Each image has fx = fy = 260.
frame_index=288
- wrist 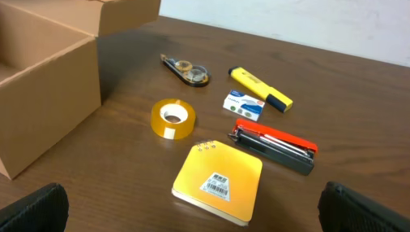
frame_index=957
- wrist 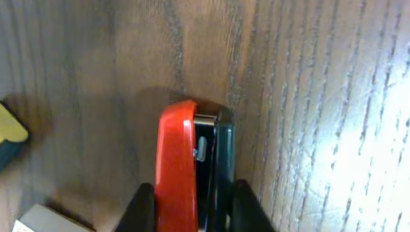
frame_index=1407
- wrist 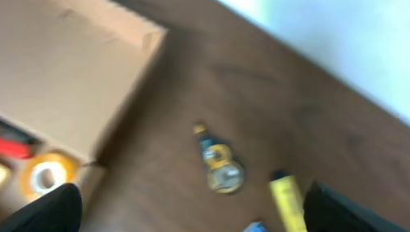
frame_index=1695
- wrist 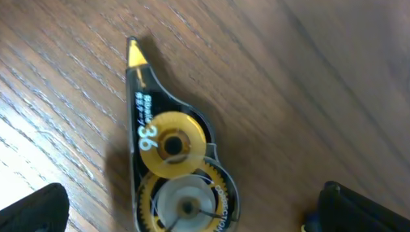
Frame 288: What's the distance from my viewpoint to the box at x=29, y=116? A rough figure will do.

The box at x=29, y=116 sits about 232 millimetres away.

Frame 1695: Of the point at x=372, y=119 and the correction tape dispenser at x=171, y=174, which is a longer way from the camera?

The point at x=372, y=119 is the more distant one.

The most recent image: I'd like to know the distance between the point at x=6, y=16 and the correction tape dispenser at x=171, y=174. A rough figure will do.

Around 101 millimetres.

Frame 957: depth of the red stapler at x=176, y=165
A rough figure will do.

Roughly 82 millimetres from the viewpoint.

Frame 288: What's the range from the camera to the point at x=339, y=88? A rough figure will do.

480 millimetres from the camera.

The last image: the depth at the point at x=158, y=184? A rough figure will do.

About 115 millimetres from the camera.

